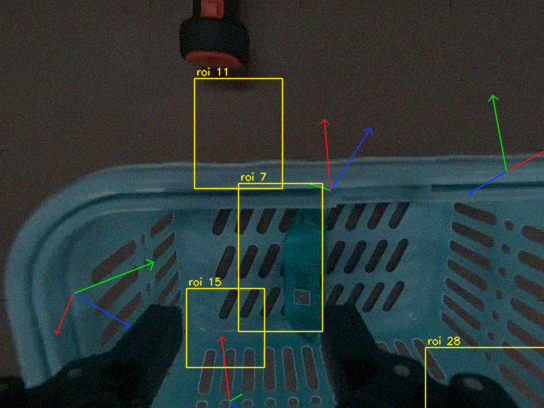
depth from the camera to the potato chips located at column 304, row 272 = 289 mm.
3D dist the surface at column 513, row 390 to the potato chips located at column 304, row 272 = 185 mm.
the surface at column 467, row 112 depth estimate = 310 mm.
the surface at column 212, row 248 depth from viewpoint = 327 mm.
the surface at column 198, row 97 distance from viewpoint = 294 mm.
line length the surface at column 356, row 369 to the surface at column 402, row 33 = 294 mm.
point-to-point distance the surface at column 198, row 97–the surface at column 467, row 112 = 253 mm.
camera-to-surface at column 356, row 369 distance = 95 mm.
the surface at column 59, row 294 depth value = 148 mm.
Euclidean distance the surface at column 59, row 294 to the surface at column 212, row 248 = 183 mm.
